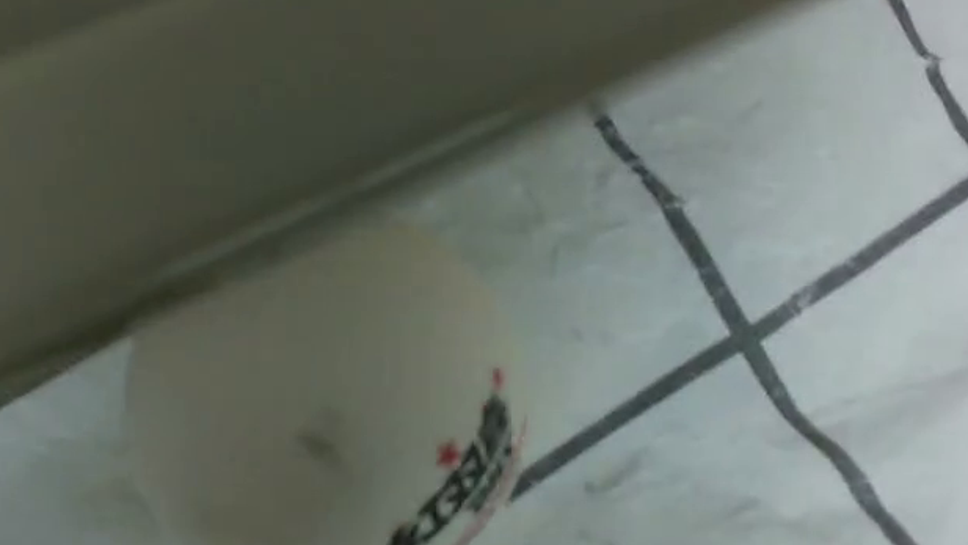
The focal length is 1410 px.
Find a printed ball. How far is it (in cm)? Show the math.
Location: (325, 409)
Endpoints: (151, 509), (514, 350)
Apparent size = sqrt((514 - 151)^2 + (509 - 350)^2) = 396 px
Physical size: about 4.5 cm
Depth = focal length * physical size / apparent size = 1410 * 4.5 / 396 = 16.0 cm
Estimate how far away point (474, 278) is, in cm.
16.3
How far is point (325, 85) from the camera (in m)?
0.071
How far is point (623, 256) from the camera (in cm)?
17.1
